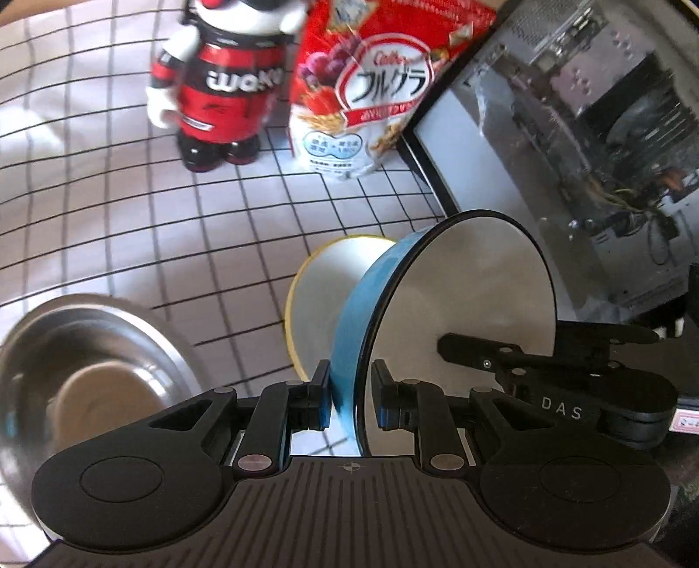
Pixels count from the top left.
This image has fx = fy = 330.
<question>Say the depth of point <178, 439>. Measure in metres.</question>
<answer>0.062m</answer>
<question>Pick the farther one: the checked cloth at <109, 209> or the steel bowl at <94, 371>.</question>
<answer>the checked cloth</answer>
<question>Point <204, 189> vs the blue bowl at <458, 314>, which is nearer the lens?</question>
<answer>the blue bowl at <458, 314></answer>
<question>Tell me the distance between the camera and point <522, 135>. Measure in metres.</question>
<answer>0.287m</answer>
<question>Identify the one closer to the camera: point <440, 419> or point <155, 62>.</question>
<answer>point <440, 419></answer>
<question>Out of point <631, 282> and point <590, 309>, which is closer in?</question>
<answer>point <631, 282></answer>
<question>What is the Euclidean distance between the steel bowl at <94, 371> and point <155, 62>? Measure in metres.</question>
<answer>0.237m</answer>
